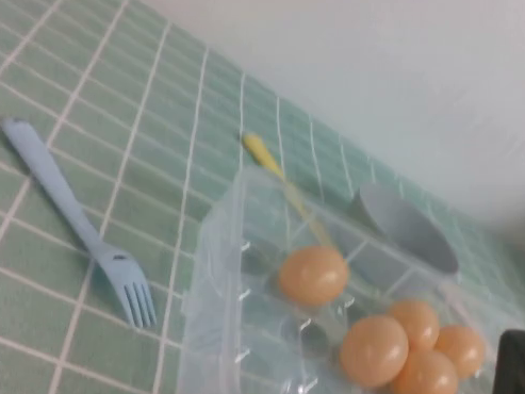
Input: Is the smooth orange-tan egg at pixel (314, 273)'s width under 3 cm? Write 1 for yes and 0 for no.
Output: 0
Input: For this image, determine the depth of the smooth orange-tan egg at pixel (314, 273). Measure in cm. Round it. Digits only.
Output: 43
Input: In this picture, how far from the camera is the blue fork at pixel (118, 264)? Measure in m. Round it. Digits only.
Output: 0.35
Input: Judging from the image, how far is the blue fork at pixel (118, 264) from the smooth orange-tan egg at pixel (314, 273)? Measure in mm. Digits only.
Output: 132
